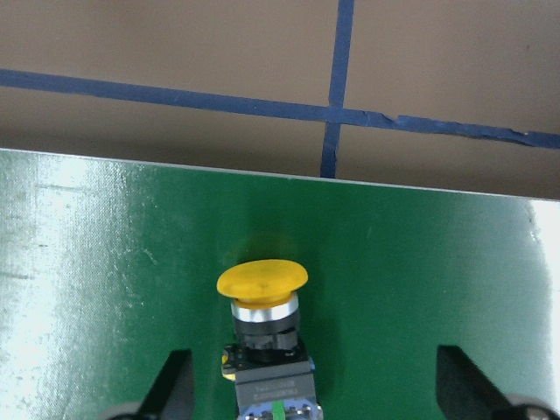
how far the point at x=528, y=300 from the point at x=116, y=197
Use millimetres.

211 mm

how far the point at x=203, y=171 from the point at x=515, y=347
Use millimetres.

183 mm

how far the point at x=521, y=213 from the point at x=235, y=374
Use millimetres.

159 mm

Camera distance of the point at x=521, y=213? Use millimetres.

205 mm

